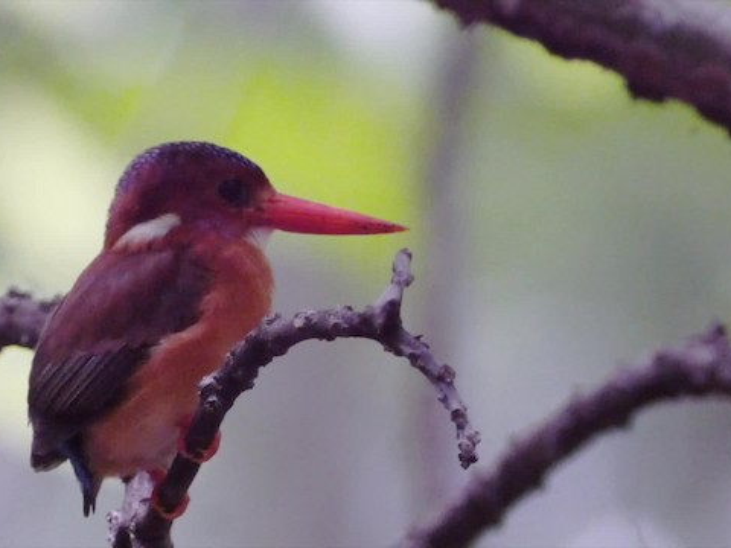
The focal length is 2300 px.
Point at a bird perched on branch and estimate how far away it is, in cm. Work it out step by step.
Location: (162, 309)
Endpoints: (49, 468), (256, 166)
Size in pixels = √((256 − 49)² + (468 − 166)²) = 366 px
Actual size ≈ 8.2 cm
Distance = focal length × actual size ÷ size in pixels = 2300 × 8.2 ÷ 366 = 51.5 cm
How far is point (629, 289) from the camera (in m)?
0.635
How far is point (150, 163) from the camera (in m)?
0.542
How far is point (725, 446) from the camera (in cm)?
61.9
